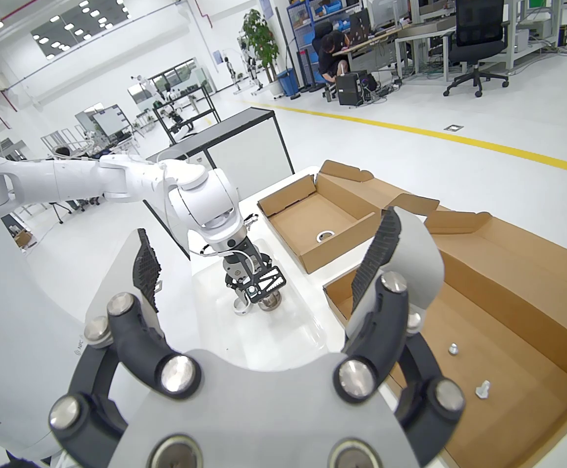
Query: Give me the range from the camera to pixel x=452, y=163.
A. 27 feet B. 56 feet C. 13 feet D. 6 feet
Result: D
